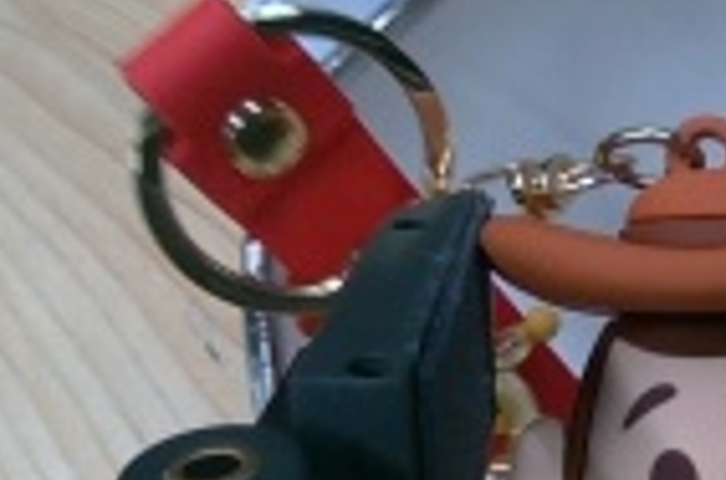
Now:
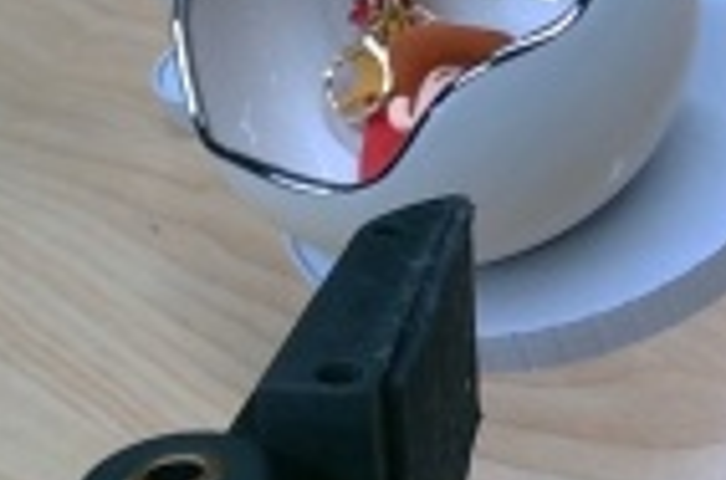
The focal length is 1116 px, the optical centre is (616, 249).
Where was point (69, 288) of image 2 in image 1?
[70, 436]
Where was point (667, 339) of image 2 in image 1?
out of view
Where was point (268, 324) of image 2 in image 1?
out of view
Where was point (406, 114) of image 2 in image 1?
hidden
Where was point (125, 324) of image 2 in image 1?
out of view
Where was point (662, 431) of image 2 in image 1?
out of view
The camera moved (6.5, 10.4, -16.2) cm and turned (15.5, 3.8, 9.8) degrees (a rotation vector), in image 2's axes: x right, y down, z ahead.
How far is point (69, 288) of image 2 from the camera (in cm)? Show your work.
Match in image 1: (70, 436)
Lens distortion: small
Without the rotation = (70, 436) rotated by (-15.5, -3.8, -9.8) degrees = (-14, 897)
Shift in y = 897 - 288 = 609 px
Pixels from centre = 897 - 249 = 648 px
Depth = (focal length · move down - pixels from centre · move ahead) / shift = (1116 · 10.4 - 648 · (-16.2)) / 609 = (11606.4 - (-10497.6)) / 609 = 22104 / 609 = 36.3 cm
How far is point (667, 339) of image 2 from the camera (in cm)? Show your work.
Match in image 1: out of view, so can't triangulate
Depth ≈ 28.7 cm
